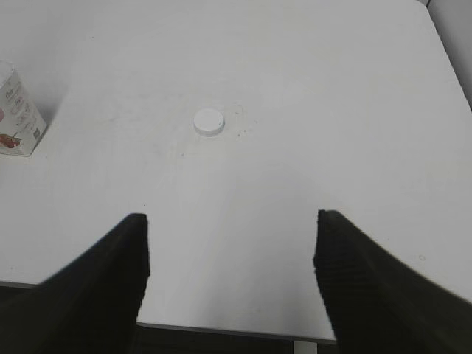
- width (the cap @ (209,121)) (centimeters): 3.9
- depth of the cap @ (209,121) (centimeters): 45.8
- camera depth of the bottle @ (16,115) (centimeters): 38.9
